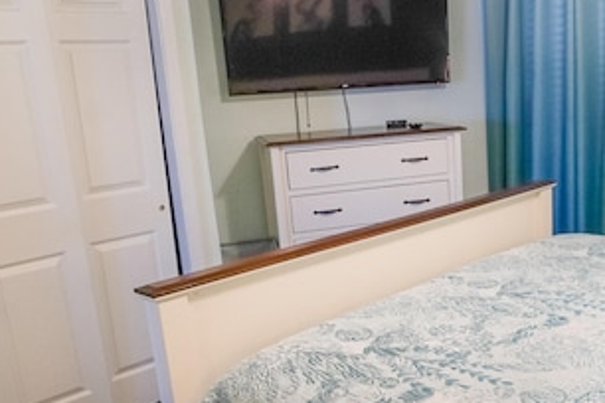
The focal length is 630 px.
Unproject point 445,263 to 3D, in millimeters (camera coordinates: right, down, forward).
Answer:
(539, 233, 2320)

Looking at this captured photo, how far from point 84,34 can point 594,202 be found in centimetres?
269

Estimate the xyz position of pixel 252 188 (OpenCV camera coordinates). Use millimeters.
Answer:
(-271, -77, 3793)

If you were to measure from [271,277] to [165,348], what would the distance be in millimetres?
358

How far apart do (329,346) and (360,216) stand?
1.79 meters

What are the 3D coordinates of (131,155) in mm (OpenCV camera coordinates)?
(-686, -195, 2795)

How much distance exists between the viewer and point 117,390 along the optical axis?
2.87 meters

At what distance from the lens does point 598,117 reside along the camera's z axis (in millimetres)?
3319

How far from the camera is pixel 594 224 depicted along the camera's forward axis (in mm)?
3418

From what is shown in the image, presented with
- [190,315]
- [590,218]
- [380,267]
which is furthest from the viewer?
[590,218]

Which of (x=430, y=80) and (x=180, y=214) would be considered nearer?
(x=180, y=214)

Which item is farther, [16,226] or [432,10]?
[432,10]

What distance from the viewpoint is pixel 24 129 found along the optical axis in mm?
2533

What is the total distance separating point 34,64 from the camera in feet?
8.26

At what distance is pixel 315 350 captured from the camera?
167cm

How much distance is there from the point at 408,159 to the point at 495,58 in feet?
3.28

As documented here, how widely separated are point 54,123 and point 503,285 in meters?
1.76

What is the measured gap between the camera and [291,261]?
1.91m

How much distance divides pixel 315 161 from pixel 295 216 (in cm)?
31

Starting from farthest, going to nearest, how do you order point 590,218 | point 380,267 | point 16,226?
point 590,218 > point 16,226 > point 380,267

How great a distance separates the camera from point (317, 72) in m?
3.55

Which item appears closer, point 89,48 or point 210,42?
point 89,48

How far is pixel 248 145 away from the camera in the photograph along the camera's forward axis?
375 cm
